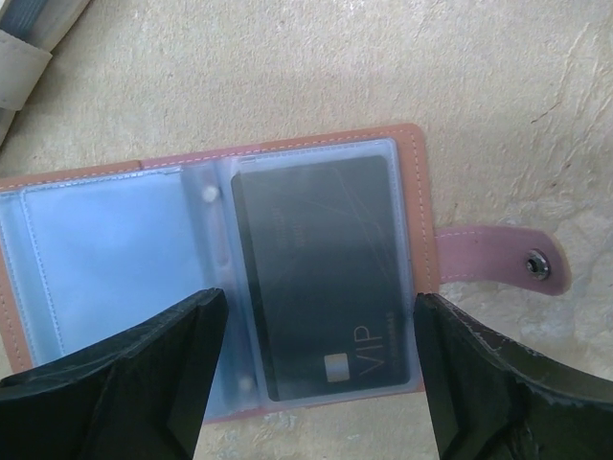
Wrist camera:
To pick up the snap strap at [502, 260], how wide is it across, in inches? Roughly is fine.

Close to 1 in.

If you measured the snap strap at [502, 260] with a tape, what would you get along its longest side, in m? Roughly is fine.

Around 0.05 m, longest side.

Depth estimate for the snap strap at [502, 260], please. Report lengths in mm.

Looks like 164 mm.

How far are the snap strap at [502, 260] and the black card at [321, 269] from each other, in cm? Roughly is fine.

About 7 cm apart.

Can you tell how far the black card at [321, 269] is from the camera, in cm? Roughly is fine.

The black card at [321, 269] sits about 16 cm away.

